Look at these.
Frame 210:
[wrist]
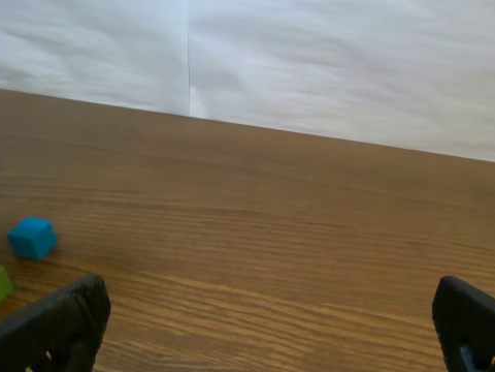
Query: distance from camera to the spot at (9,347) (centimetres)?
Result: 6.9
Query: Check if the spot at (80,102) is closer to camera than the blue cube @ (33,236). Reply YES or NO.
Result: NO
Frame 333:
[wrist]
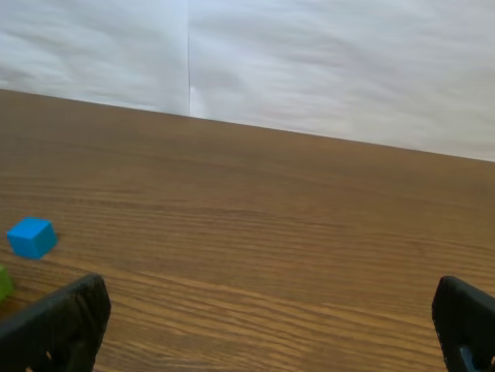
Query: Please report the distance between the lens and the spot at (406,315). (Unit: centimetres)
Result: 29.7
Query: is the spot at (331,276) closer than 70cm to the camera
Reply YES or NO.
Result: YES
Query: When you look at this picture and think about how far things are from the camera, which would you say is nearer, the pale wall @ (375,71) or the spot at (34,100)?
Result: pale wall @ (375,71)
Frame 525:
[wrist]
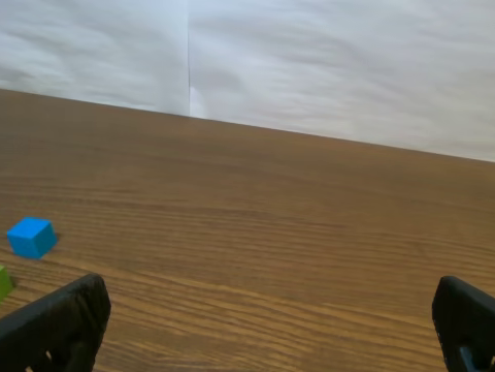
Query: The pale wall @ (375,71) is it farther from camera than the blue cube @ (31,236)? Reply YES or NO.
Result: YES
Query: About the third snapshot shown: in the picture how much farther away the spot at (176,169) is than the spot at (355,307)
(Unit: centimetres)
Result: 19.1
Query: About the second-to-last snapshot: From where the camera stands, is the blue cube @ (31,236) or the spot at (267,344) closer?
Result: spot at (267,344)
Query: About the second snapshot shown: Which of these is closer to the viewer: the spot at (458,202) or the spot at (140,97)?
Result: spot at (458,202)
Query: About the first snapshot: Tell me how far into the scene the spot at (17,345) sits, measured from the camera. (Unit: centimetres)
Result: 7.1
